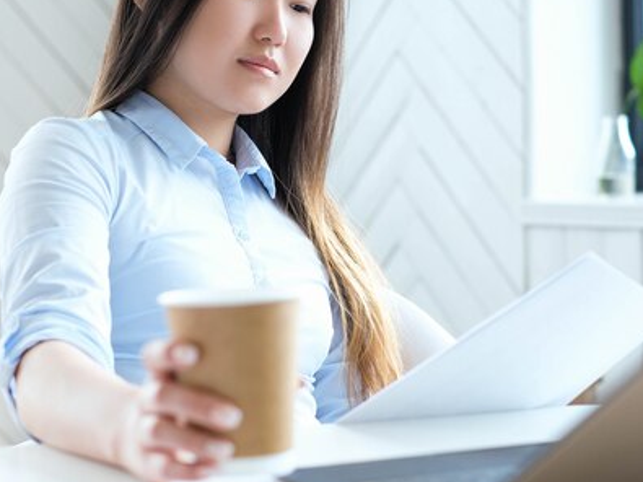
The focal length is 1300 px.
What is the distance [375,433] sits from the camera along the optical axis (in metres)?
1.06

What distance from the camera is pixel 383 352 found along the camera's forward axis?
156 centimetres

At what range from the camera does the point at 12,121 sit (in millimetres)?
3141

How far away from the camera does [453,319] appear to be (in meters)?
2.88

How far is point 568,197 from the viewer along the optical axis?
2684mm

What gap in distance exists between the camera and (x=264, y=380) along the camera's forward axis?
771 millimetres

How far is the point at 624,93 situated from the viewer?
281cm

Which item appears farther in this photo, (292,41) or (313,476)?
(292,41)

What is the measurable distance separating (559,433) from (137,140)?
2.41ft

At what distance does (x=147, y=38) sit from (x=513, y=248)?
1.25 meters

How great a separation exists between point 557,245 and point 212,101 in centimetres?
115

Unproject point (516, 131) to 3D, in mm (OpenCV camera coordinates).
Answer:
(406, -228, 2701)

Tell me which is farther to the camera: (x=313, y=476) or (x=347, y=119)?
(x=347, y=119)

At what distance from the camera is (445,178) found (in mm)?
2864

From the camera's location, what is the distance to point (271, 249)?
5.36ft

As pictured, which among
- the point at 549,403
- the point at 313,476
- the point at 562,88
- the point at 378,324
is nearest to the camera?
the point at 313,476

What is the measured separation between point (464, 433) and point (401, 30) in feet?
6.56

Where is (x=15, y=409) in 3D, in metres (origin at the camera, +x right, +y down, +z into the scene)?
(-0.27, 0.15, 1.15)

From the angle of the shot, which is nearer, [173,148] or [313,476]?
[313,476]

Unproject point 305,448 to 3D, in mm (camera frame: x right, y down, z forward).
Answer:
(-12, 157, 990)

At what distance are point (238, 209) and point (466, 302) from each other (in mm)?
1301

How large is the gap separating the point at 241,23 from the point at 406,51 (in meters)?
1.38

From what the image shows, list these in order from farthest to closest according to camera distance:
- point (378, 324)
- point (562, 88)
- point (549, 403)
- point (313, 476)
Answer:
point (562, 88)
point (378, 324)
point (549, 403)
point (313, 476)
